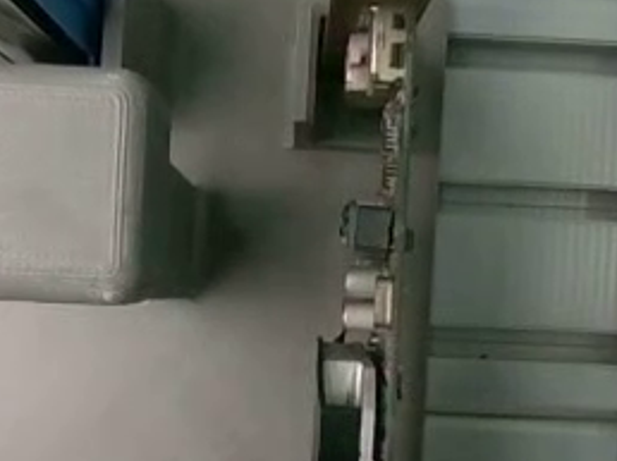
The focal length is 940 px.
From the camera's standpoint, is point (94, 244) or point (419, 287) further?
point (419, 287)

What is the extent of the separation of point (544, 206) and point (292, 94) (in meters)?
0.082

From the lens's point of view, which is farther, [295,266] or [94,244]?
[295,266]

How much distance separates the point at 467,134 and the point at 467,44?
0.97 inches

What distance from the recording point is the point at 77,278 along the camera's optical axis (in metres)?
0.113

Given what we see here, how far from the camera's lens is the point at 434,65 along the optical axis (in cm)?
25.6

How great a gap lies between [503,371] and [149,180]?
0.162 m

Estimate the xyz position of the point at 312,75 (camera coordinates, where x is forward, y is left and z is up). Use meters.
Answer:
(0.216, -0.001, 0.035)

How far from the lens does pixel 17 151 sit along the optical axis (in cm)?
11.3

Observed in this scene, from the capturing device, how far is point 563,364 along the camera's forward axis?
255mm

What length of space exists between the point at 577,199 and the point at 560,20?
0.049 m

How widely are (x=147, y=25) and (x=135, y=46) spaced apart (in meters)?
0.014

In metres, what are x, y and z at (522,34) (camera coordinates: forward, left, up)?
(0.260, -0.058, 0.053)

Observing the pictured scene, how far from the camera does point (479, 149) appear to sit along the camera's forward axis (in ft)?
0.848

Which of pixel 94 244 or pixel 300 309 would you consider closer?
pixel 94 244

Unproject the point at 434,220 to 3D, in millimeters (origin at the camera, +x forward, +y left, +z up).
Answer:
(256, -34, 2)

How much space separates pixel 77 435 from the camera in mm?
249

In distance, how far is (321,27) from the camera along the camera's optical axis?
219 millimetres

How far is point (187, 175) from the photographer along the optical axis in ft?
0.832

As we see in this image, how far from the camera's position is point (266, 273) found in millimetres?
252
